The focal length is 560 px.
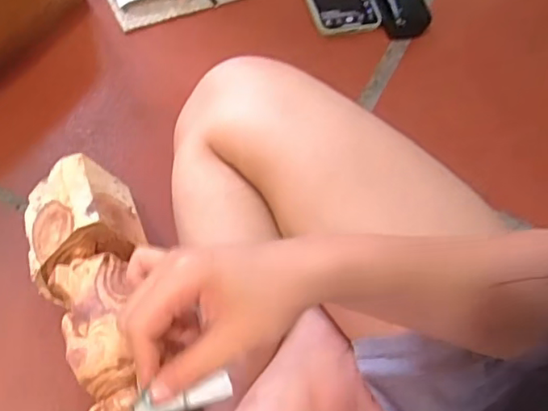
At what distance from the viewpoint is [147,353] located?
29.8 centimetres

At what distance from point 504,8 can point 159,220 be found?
578 millimetres

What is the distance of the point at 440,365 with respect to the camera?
1.376 ft

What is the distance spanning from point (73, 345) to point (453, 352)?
0.262 m

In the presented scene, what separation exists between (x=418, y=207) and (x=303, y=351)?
0.153 metres

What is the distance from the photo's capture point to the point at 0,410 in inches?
18.18

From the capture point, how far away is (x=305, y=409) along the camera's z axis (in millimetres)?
423

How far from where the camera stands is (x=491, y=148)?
74.7 centimetres

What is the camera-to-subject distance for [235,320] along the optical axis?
306mm

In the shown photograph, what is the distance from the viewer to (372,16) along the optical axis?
0.786 meters

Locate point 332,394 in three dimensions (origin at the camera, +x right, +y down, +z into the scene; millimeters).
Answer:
(41, 146, 437)

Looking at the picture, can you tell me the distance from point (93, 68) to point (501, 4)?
1.831 feet

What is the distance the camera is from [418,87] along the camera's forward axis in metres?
0.760

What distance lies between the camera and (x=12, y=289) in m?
0.524

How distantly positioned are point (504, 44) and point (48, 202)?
2.122 feet

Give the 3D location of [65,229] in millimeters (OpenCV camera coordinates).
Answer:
(-161, 18, 412)

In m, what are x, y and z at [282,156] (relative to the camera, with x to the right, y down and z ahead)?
(0.001, -0.038, 0.495)
